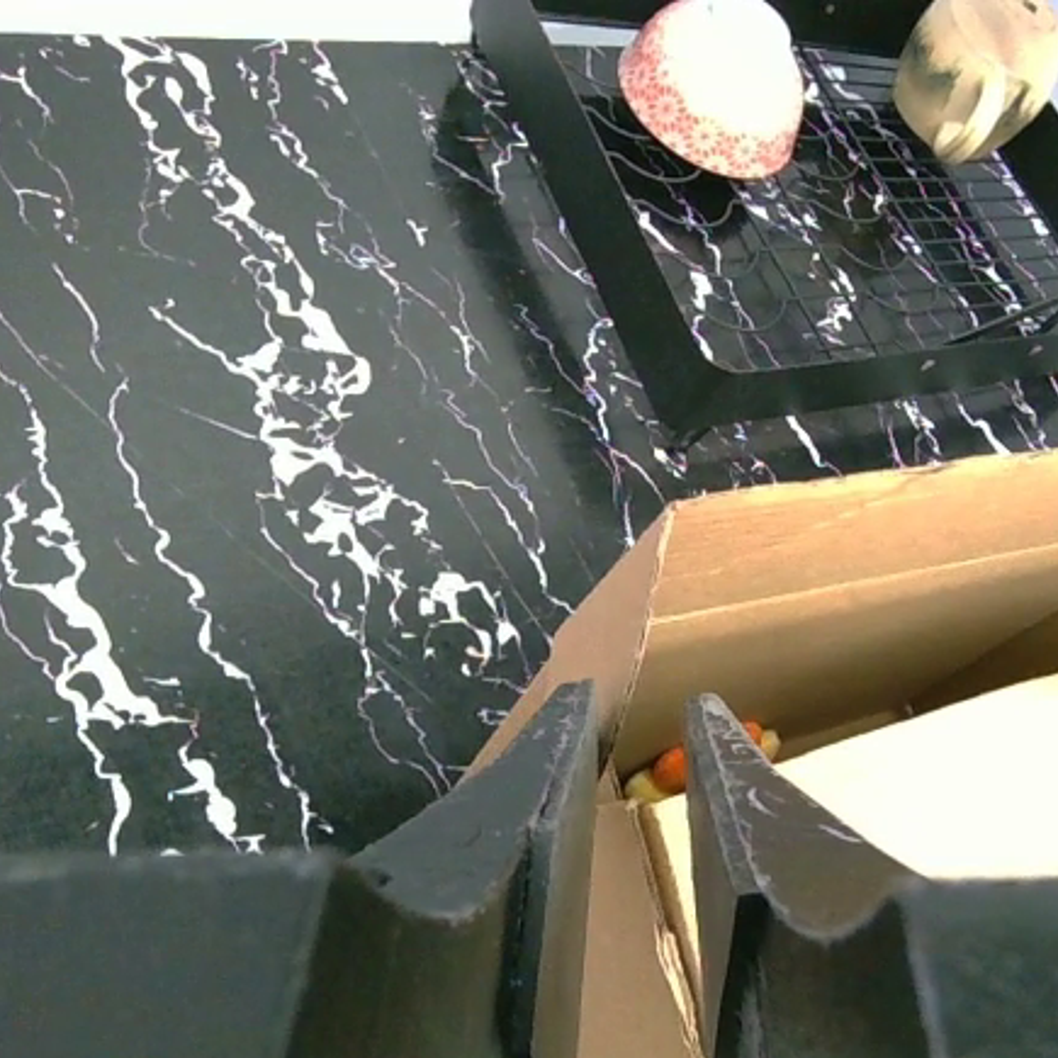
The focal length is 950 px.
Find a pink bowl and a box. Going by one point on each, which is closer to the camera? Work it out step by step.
Pink bowl: pixel (711, 74), depth ≈ 52.0 cm
Box: pixel (835, 601), depth ≈ 24.1 cm
Comparison: 24.1 < 52.0
Closer to the camera: box
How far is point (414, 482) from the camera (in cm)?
40.9
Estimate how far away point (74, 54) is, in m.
0.430
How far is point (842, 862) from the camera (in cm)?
8.2
